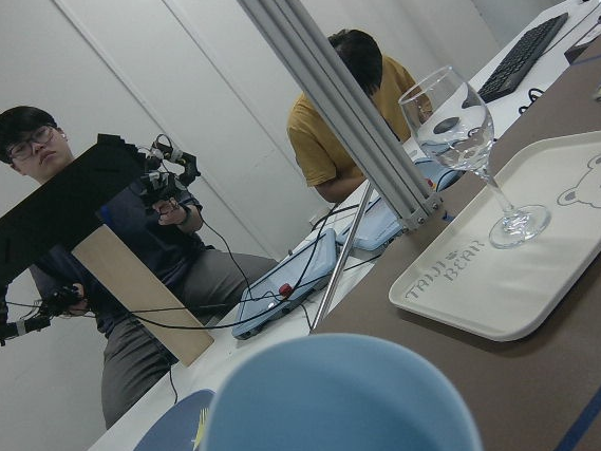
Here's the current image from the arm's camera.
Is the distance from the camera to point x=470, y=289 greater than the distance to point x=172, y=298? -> nope
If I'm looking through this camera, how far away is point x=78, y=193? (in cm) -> about 111.9 centimeters
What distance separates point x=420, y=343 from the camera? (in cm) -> about 50.4 centimeters
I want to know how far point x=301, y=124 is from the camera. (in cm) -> about 174.4 centimeters
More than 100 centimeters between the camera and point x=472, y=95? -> nope
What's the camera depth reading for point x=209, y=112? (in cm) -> about 248.6 centimeters
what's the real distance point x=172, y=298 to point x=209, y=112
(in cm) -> about 148.9 centimeters
